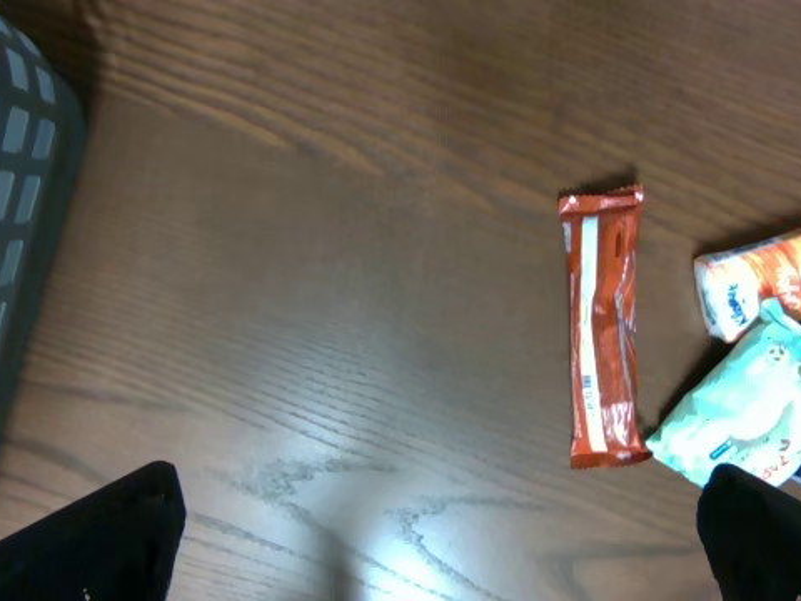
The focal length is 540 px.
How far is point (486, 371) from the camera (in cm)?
36.0
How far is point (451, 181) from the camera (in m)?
0.349
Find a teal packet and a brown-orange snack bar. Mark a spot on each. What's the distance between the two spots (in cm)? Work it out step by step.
Teal packet: at (748, 419), depth ≈ 32.4 cm
Brown-orange snack bar: at (599, 216), depth ≈ 33.7 cm
Difference in the image plane ≈ 15.1 cm
Depth difference = 33.7 − 32.4 = 1.3 cm
Distance = √(difference in the image plane² + depth difference²) = √(15.1² + 1.3²) = 15.2 cm
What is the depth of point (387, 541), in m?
0.369
